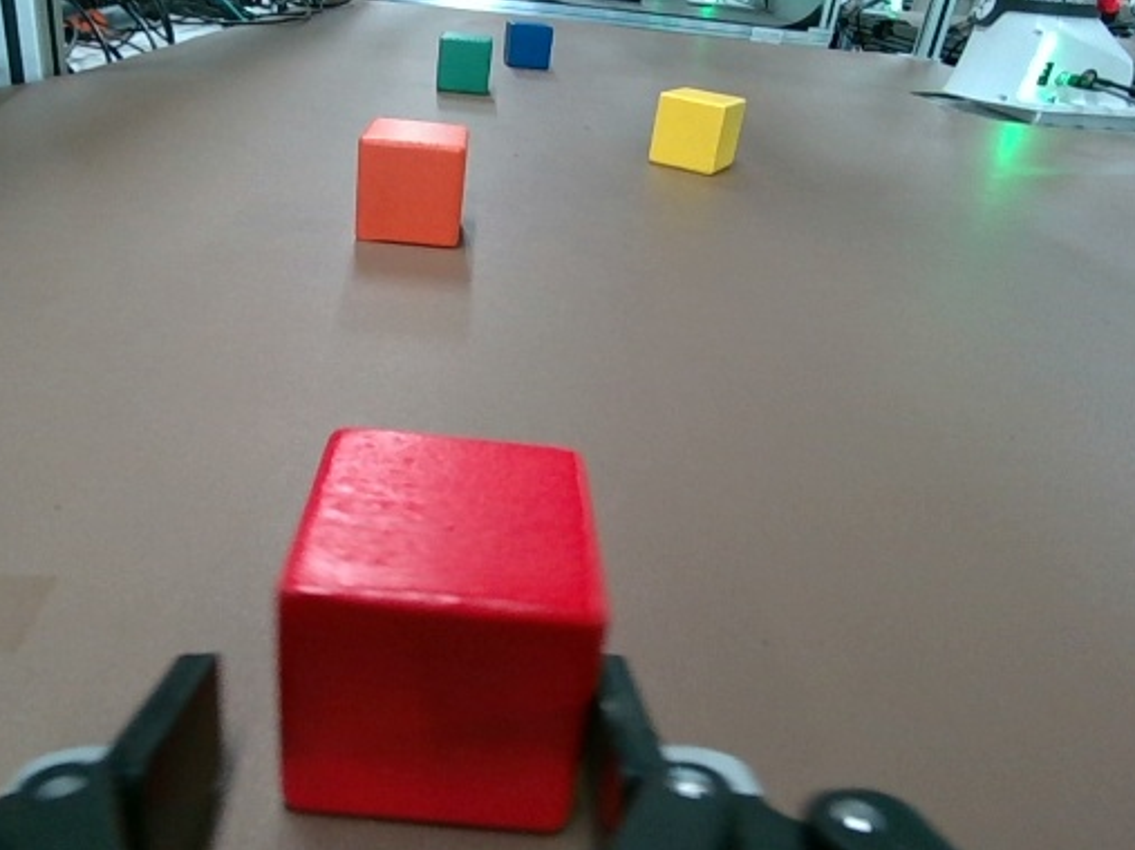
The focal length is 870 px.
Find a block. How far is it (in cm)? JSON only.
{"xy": [439, 587], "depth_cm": 13.1}
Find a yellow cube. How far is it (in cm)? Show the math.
Position in the image: (699, 124)
Opposite edges: (656, 122), (738, 139)
Apparent span = sqrt((738 - 656)**2 + (139 - 122)**2) = 84 px
Real span ~ 5.8 cm
Depth = focal length * real span / apparent span = 870 * 5.8 / 84 = 60.1 cm
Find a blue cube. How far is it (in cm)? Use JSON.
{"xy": [529, 39], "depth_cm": 102.8}
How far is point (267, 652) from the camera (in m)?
0.179
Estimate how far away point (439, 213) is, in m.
0.409
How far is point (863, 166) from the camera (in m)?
0.692
